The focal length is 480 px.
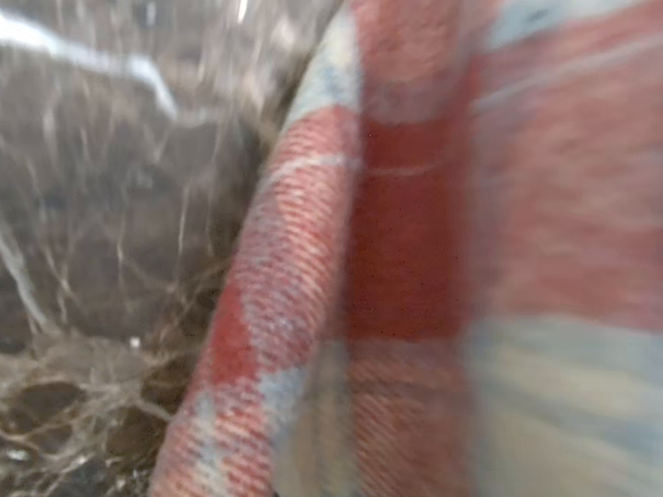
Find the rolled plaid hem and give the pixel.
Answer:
(224, 452)

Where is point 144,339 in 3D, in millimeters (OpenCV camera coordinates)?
(-41, 19, 98)

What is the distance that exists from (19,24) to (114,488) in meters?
0.092

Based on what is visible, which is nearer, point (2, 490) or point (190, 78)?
point (2, 490)

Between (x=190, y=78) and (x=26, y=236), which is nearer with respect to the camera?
(x=26, y=236)

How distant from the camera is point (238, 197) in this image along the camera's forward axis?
0.370ft

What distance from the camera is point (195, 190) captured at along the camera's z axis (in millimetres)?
107

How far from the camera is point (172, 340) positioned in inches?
4.01

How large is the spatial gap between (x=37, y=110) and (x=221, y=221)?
45 millimetres

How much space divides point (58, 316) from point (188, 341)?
2.8cm

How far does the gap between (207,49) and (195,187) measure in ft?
0.103

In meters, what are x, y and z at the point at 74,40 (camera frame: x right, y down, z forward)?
(-0.055, -0.041, 0.092)

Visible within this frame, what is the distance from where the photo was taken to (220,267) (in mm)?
109

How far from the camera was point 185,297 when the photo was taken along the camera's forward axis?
0.341 feet

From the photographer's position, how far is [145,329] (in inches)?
3.88

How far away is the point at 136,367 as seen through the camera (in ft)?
0.318

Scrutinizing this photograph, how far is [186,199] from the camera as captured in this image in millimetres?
105
